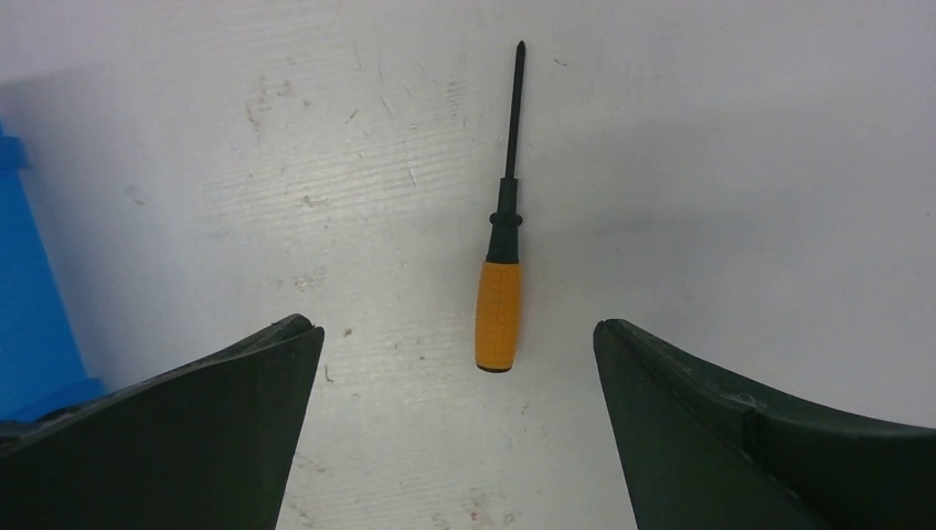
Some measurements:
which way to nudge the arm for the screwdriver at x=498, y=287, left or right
Easy: right.

